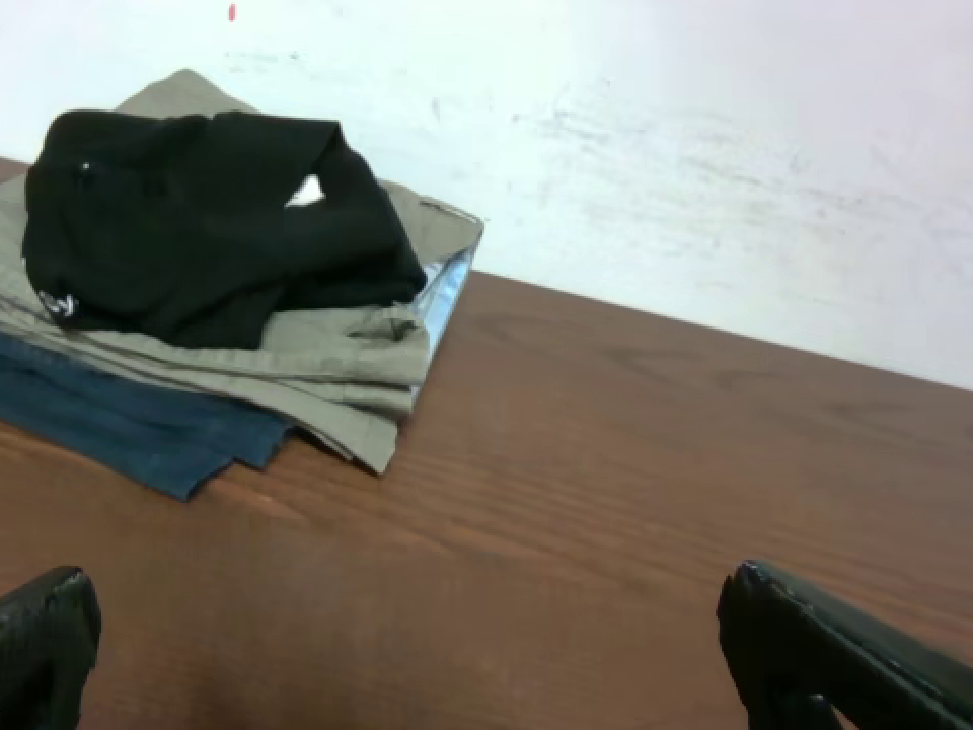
### So in this shot, is the pale beige garment at column 341, row 357 right or left of the black fabric at column 171, row 250?
(A) left
(B) right
B

### Is the black fabric at column 171, row 250 skinnier than 400mm?
(A) No
(B) Yes
B

